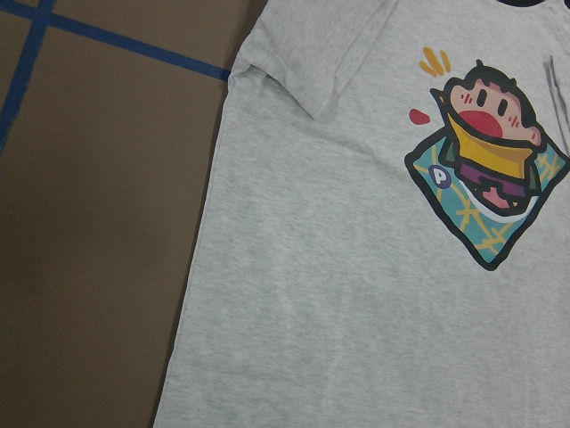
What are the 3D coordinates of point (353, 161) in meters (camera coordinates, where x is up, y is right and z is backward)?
(0.047, 0.058, -0.353)

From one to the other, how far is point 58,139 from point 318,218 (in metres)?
0.193

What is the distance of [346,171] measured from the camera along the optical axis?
349mm

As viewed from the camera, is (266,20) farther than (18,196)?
Yes

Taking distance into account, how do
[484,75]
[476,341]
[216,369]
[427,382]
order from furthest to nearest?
[484,75], [476,341], [427,382], [216,369]

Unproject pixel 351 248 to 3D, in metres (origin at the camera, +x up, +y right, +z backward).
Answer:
(-0.026, 0.054, -0.337)

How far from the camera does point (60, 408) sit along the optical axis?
0.821 feet

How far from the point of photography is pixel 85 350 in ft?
0.854

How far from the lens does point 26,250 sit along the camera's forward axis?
0.259 m

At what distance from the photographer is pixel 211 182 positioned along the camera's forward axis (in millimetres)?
299

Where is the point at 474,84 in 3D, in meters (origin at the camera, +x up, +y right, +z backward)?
(0.134, 0.191, -0.419)

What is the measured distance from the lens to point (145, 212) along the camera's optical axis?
0.287m

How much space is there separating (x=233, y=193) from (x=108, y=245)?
9.3cm

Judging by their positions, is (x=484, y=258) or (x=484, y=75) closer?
(x=484, y=258)

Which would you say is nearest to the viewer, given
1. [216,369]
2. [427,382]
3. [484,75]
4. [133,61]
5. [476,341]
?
[216,369]

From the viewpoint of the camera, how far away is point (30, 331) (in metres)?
0.252

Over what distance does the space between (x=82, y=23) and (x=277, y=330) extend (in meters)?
0.262

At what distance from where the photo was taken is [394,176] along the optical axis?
366 millimetres

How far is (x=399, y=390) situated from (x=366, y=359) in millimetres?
37

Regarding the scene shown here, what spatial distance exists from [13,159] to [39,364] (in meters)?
0.130

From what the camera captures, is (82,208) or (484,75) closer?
(82,208)

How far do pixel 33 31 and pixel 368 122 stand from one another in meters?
0.264

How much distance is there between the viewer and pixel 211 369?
0.282 m
